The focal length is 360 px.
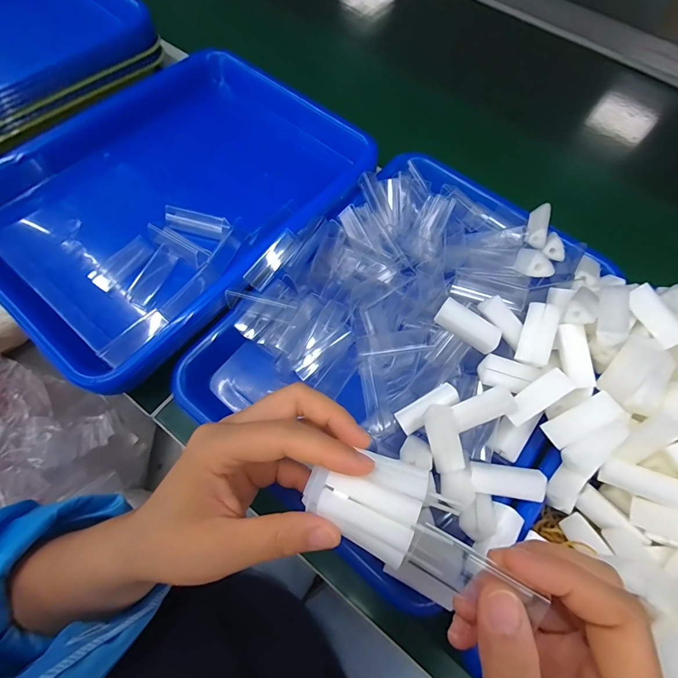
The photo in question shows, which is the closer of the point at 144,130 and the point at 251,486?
the point at 251,486

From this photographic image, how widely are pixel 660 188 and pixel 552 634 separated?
1.75m

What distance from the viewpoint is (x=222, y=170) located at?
1.464 ft

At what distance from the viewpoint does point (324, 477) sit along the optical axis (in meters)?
0.18

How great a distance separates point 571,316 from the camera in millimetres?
251

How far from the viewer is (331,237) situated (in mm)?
320

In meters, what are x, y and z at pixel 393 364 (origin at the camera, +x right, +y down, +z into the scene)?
(0.043, 0.020, 0.285)

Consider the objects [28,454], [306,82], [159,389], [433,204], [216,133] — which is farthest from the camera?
[306,82]

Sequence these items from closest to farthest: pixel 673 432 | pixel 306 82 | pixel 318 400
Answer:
1. pixel 318 400
2. pixel 673 432
3. pixel 306 82

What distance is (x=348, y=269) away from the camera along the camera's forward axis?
0.31m

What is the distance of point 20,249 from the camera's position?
332 mm

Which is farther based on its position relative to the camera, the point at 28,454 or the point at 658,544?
the point at 28,454

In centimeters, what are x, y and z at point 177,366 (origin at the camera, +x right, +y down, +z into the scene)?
(-12.4, 2.1, 27.9)

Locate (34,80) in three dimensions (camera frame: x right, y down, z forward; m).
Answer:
(-0.295, -0.250, 0.352)

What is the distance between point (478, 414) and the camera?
0.24 meters

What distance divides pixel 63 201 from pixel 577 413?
487 millimetres

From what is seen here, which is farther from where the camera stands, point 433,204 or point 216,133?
point 216,133

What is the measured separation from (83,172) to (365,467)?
0.40 metres

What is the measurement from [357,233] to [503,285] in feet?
0.44

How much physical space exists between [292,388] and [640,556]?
0.24m

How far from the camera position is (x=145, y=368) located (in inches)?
10.57

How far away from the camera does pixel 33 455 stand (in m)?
0.64

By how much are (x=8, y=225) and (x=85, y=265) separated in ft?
0.34
